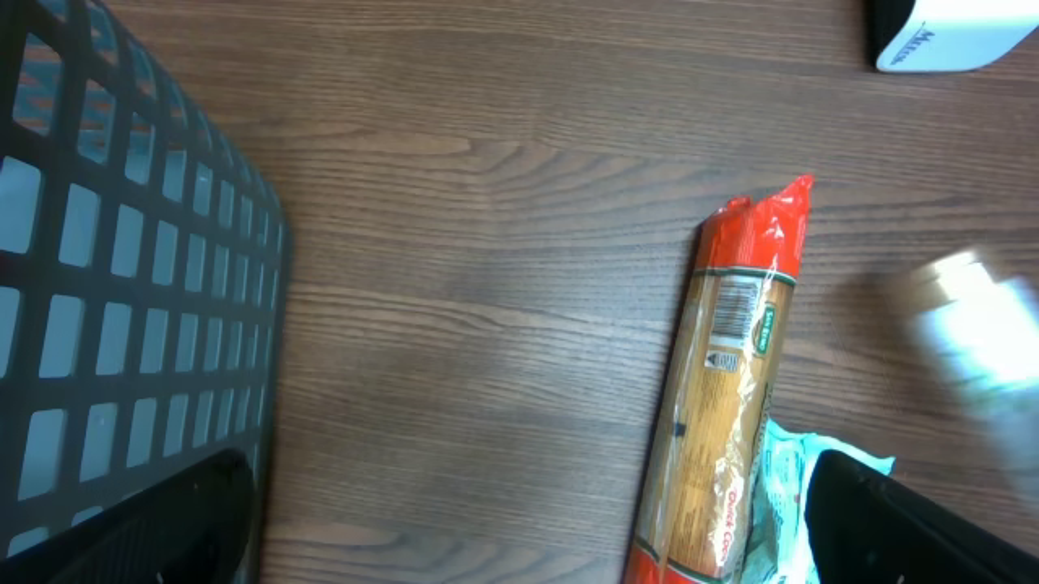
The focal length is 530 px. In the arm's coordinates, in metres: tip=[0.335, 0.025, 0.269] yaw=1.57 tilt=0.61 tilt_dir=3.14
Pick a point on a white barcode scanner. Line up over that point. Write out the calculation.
White barcode scanner: at (935, 34)
Spot straight below the gripper: (519, 402)
Gap right in the picture: about 0.280 m
Gap up in the picture: about 0.247 m
Picture right, in the arm's axes = (cos(yaw), sin(yaw)) = (cos(1.57), sin(1.57)) = (0.001, 1.000)
Picture up, in the arm's axes = (-sin(yaw), cos(yaw)) = (-1.000, 0.001)
Move = gap right * picture right + gap up * picture up = 0.280 * (0.001, 1.000) + 0.247 * (-1.000, 0.001) = (-0.247, 0.280) m
Goal = tip + move = (0.335, 0.025) + (-0.247, 0.280) = (0.088, 0.305) m
Distance to move = sqrt((-0.247)^2 + 0.280^2) = 0.373 m
Lined up already (within 0.02 m)? 0.373 >= 0.02, so no
